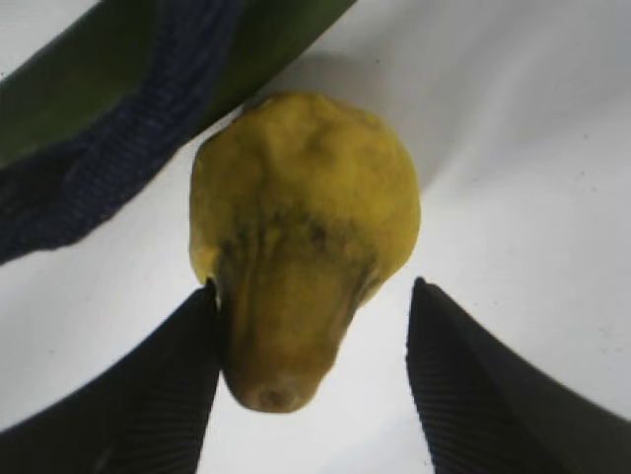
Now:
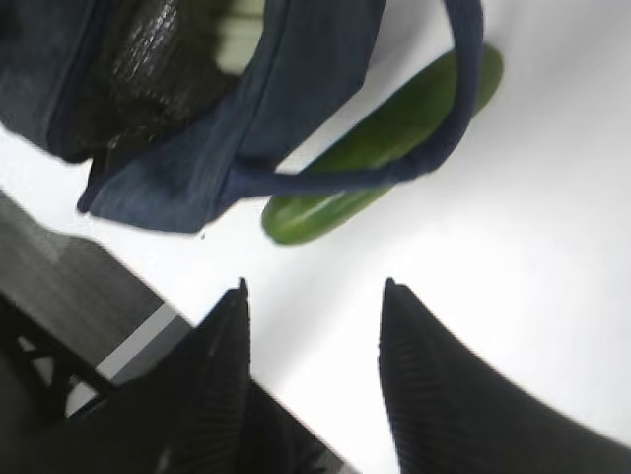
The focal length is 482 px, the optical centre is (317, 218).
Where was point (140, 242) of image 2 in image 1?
out of view
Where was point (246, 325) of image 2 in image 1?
on the gripper
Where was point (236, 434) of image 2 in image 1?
on the gripper
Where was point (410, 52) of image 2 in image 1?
out of view
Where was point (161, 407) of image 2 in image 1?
on the gripper
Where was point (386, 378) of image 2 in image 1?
on the gripper
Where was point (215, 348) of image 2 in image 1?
on the gripper
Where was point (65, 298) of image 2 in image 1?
out of view
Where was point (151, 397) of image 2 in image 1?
on the gripper
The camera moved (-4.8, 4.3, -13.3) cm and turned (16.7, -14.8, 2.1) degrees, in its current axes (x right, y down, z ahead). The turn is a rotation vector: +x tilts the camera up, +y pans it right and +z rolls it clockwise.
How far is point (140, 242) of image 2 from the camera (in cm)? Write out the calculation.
Match in image 1: out of view, so can't triangulate
Depth by eye ≈ 38.3 cm
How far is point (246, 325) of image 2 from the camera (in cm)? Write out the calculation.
Match in image 1: it moves with the camera, so can't triangulate
Depth by eye ≈ 11.4 cm
